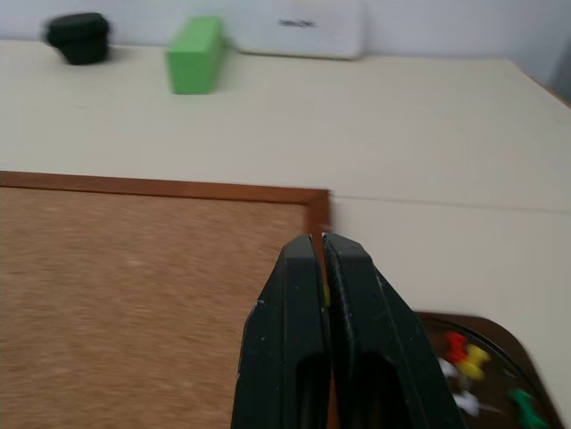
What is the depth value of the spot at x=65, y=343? roughly 16.7 centimetres
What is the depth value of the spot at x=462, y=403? roughly 15.4 centimetres
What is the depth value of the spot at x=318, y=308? roughly 6.5 centimetres
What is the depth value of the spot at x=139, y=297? roughly 18.9 centimetres
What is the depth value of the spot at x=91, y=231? roughly 23.0 centimetres
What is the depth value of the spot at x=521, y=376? roughly 16.3 centimetres
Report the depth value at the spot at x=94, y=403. roughly 14.6 centimetres
